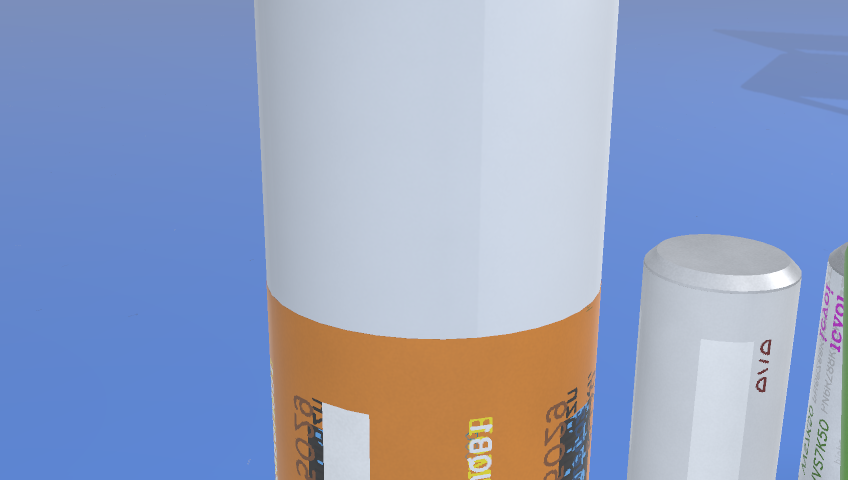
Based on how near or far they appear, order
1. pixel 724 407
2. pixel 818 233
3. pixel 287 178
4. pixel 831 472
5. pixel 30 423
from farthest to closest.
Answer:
pixel 818 233 > pixel 30 423 > pixel 831 472 > pixel 724 407 > pixel 287 178

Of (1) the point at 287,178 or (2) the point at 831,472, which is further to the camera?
(2) the point at 831,472

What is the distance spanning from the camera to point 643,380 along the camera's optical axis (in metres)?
0.355

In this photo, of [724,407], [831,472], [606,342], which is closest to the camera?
[724,407]

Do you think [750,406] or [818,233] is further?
[818,233]

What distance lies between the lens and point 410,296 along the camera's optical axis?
0.724 feet

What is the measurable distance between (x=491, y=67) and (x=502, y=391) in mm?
75

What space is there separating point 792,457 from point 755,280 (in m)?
0.189

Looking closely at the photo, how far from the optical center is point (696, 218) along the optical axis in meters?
0.858

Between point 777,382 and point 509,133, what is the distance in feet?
0.588

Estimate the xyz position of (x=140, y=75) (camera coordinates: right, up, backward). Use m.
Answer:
(-0.458, 0.266, -1.611)

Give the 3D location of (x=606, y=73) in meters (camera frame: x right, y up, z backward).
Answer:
(0.042, 0.038, -0.229)

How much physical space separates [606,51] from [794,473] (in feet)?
1.018

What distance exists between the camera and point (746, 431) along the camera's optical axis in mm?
340

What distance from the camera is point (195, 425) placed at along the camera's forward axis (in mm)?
504

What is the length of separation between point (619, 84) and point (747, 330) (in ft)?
4.159

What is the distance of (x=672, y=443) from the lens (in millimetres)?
348

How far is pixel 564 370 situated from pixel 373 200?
65mm

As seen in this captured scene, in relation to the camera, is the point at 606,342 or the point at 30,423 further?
the point at 606,342

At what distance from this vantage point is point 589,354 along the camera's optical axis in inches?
9.86

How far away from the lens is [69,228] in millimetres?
820

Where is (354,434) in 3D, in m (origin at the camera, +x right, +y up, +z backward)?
(-0.016, -0.046, -0.236)

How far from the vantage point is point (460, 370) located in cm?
22.6
